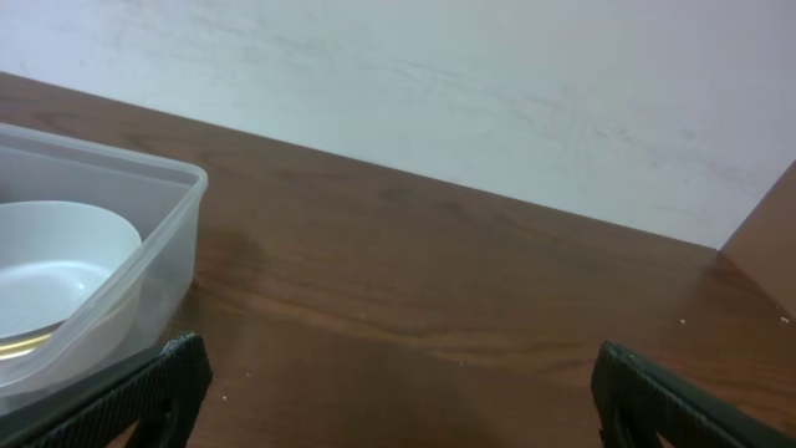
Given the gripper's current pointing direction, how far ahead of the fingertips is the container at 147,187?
19.3 cm
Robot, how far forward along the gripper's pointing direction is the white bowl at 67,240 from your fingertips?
16.5 cm
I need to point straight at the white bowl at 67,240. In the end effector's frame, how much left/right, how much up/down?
22.0 cm to the left / 5.1 cm down
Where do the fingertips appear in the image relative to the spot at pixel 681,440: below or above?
above
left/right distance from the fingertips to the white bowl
22.0 cm to the left
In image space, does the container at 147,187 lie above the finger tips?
yes
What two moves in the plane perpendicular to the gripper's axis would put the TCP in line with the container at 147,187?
17.5 cm to the left / 2.3 cm down
